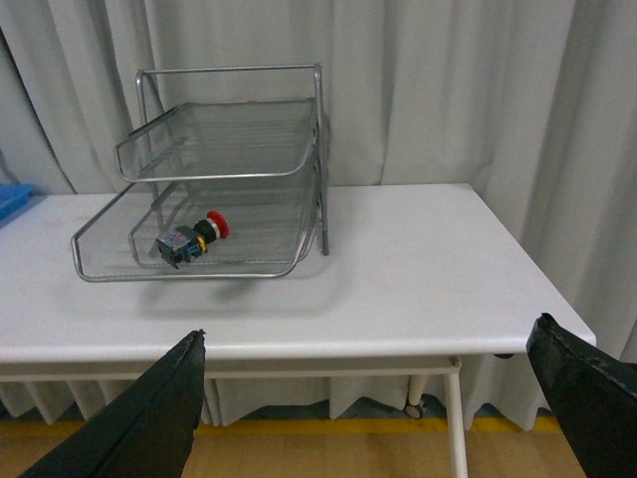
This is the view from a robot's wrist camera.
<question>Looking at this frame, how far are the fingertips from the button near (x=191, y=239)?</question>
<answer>approx 0.377 metres</answer>
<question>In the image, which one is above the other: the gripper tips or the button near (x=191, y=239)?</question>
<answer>the button near (x=191, y=239)</answer>
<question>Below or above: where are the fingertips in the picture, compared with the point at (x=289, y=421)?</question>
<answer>above</answer>
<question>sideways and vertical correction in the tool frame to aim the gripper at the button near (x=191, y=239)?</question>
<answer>left by 0.152 metres, then down by 0.149 metres</answer>
